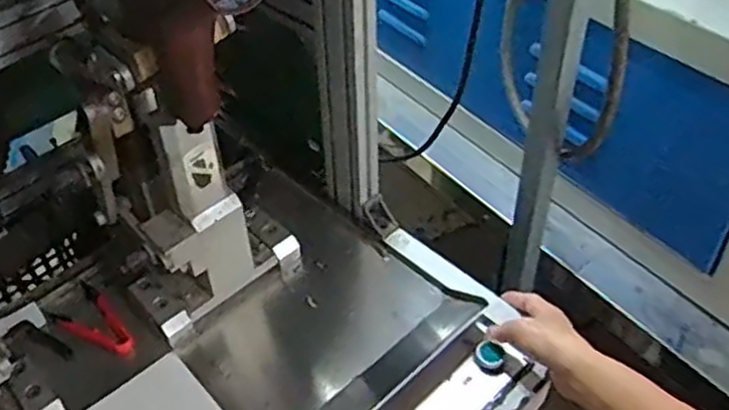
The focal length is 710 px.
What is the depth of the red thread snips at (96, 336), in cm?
77.1
